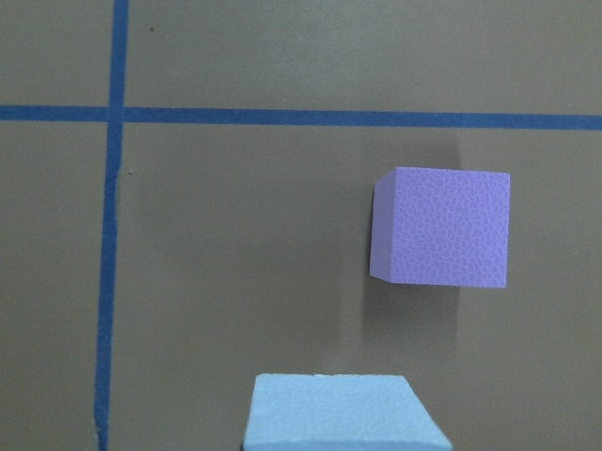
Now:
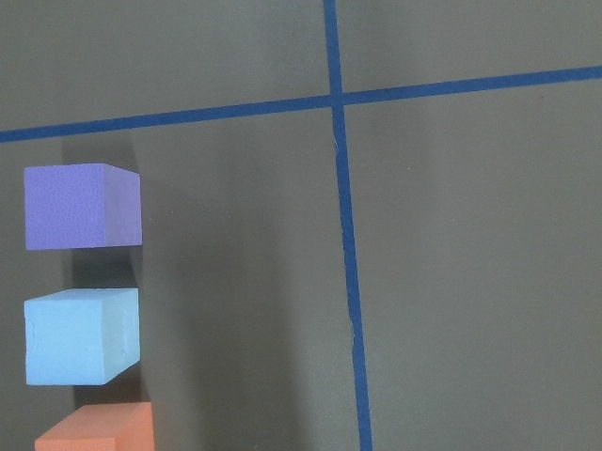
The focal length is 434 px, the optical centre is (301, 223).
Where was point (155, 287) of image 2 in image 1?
[472, 336]
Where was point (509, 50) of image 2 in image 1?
out of view
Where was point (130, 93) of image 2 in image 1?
[461, 82]
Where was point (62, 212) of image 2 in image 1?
[449, 235]
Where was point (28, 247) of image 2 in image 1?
[394, 279]
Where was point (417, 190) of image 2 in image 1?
out of view
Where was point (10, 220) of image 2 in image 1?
[282, 228]
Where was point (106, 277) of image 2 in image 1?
[408, 317]
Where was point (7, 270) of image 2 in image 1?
[271, 295]
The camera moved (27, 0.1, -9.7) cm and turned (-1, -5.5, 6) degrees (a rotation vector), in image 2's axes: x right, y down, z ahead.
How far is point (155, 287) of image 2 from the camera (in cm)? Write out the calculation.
In image 1: (472, 336)
Lens distortion: small
Without the rotation = (472, 336) rotated by (1, 5.5, -6) degrees = (532, 311)
Shift in x = 532 - 155 = 377 px
Pixels from centre = 532 - 301 = 231 px
Depth = (focal length * move right - pixels from centre * move ahead) / shift = (434 * 27 - 231 * (-9.7)) / 377 = (11718 - (-2240.7)) / 377 = 13958.7 / 377 = 37.0 cm
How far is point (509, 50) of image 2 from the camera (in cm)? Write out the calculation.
In image 1: out of view, so can't triangulate
Depth by eye ≈ 35.1 cm
